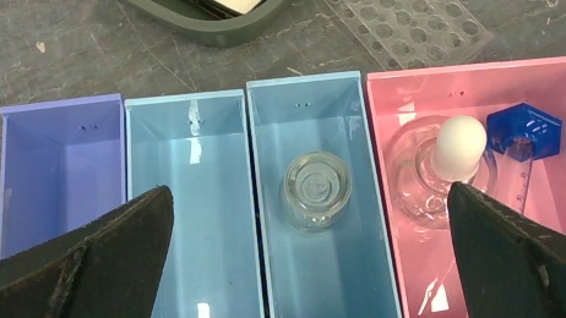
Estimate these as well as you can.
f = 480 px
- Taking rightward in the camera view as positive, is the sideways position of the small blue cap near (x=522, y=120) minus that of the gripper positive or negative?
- Positive.
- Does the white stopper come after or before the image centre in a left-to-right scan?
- After.
